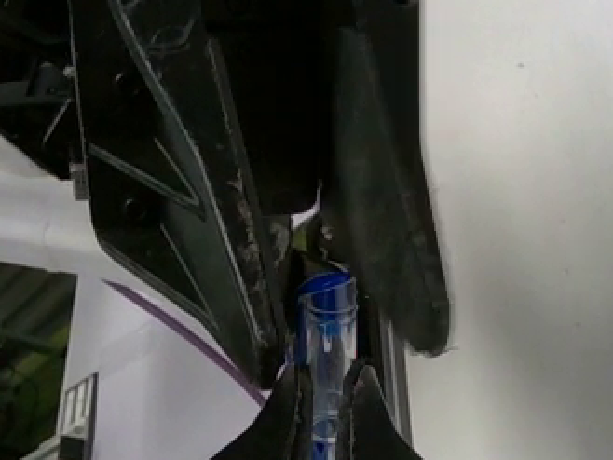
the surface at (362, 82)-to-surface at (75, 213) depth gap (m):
0.304
